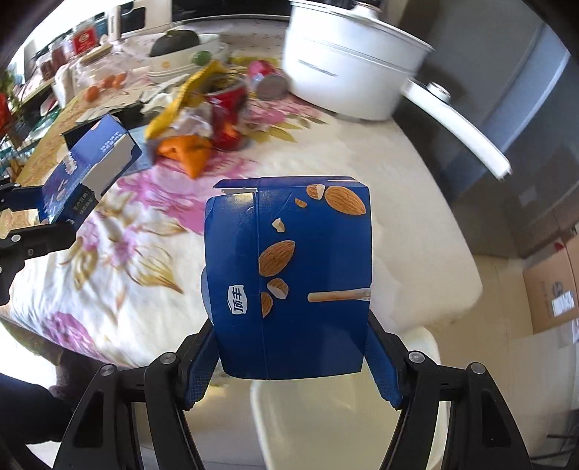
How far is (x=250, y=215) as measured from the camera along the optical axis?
0.275 ft

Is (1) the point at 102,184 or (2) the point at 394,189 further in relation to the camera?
(2) the point at 394,189

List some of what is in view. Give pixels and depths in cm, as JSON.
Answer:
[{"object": "white chair", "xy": [346, 419], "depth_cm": 17.6}]

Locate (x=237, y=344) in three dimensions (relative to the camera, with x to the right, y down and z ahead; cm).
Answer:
(-2.2, 4.5, 8.5)

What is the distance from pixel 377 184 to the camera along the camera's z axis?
10.12 inches

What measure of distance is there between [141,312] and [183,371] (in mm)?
118

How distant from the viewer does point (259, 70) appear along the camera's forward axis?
28.8 centimetres

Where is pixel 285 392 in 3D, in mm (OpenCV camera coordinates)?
(-4, 153, 185)

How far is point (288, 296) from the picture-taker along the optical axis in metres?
0.084

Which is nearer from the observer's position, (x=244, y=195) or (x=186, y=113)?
(x=244, y=195)

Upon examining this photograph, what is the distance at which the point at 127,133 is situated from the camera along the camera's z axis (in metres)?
0.127

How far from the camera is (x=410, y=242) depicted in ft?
0.724

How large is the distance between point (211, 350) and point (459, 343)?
69.8 centimetres

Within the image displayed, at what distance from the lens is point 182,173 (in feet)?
0.727

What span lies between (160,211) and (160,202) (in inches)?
0.44

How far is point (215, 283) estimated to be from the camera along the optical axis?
8.4 centimetres

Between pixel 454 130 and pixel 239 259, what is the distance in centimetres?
35.1

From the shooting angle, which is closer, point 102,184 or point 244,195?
point 244,195
